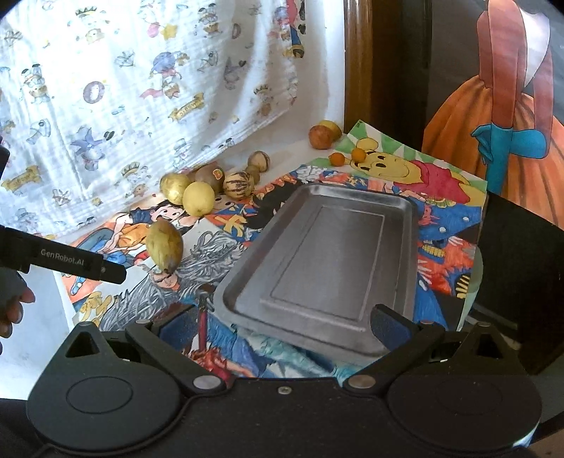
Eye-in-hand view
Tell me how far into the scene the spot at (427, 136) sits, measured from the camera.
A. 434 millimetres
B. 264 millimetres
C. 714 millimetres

C.

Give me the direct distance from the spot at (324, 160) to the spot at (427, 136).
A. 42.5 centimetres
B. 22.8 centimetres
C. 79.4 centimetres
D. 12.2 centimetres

A.

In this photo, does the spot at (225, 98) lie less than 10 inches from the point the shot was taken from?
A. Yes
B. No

B.

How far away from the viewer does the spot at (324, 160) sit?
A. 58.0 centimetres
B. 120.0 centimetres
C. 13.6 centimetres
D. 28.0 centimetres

A.

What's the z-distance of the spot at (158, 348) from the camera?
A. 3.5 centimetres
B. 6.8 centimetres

B.

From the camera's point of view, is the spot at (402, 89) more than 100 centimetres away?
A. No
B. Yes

A.

